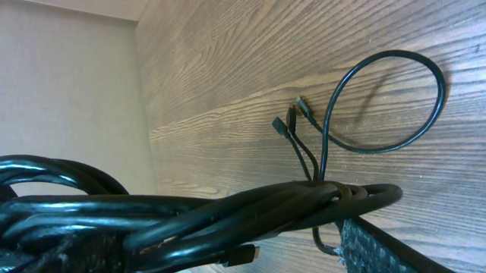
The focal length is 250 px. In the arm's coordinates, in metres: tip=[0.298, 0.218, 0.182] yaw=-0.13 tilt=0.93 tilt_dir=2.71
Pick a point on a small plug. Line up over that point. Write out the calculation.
Small plug: pixel (279, 125)
Spot straight below the gripper: (240, 225)
Offset right in the image: about -0.168 m, after correcting for the viewing angle (in raw pixels, the point is right of the landing spot)
Offset up in the image: about 0.002 m
Image right, in the arm's axes = (cos(yaw), sin(yaw)) = (cos(-0.13), sin(-0.13)) = (0.992, -0.130)
Image up, in the arm's axes = (-sin(yaw), cos(yaw)) = (0.130, 0.992)
Move = offset right * image right + offset up * image up = -0.168 * (0.992, -0.130) + 0.002 * (0.130, 0.992) = (-0.166, 0.024) m
Target = tip + move = (0.298, 0.218) + (-0.166, 0.024) = (0.132, 0.242) m
Length of the move = sqrt((-0.166)^2 + 0.024^2) = 0.168 m
Lined up before the move (within 0.02 m)? 0.168 >= 0.02, so no
